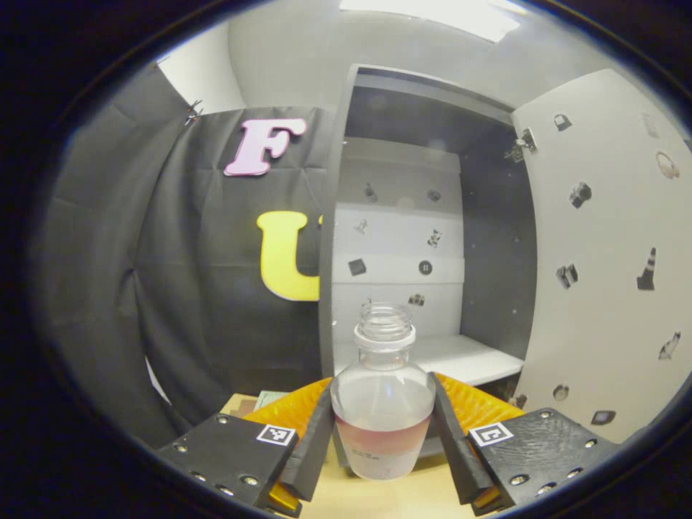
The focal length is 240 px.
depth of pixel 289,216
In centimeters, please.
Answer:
75.1cm
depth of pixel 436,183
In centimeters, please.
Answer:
59.4cm
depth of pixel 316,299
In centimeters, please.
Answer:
72.7cm
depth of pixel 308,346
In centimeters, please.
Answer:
70.2cm
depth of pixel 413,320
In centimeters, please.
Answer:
57.5cm
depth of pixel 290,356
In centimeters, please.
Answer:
69.6cm
